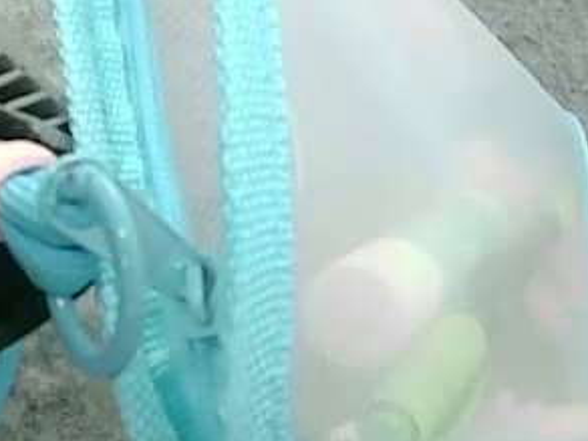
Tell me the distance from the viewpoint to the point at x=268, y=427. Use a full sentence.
From where the picture was taken, the point at x=268, y=427 is about 10.8 cm away.
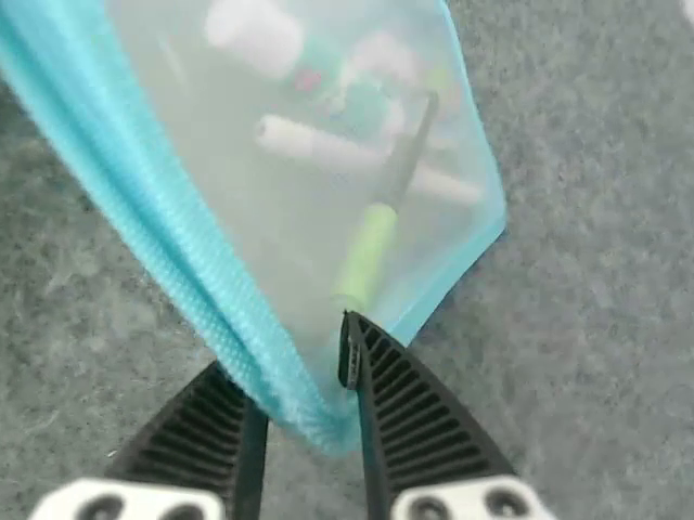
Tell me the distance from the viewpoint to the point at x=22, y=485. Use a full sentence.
From where the picture was taken, the point at x=22, y=485 is about 18.6 cm away.
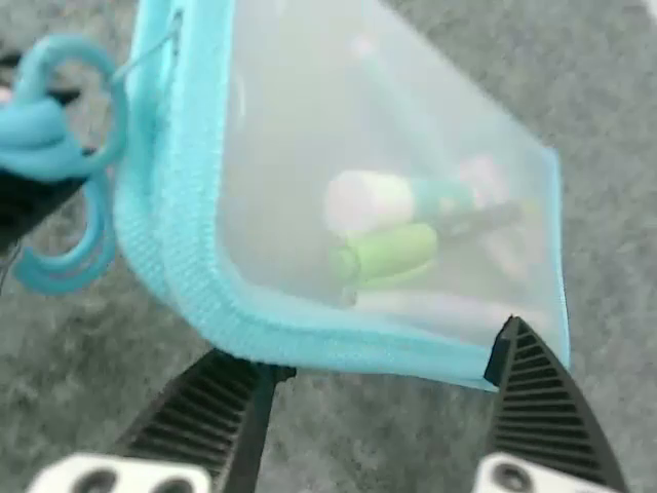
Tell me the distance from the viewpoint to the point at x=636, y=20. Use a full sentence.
From where the picture was taken, the point at x=636, y=20 is about 33.1 cm away.
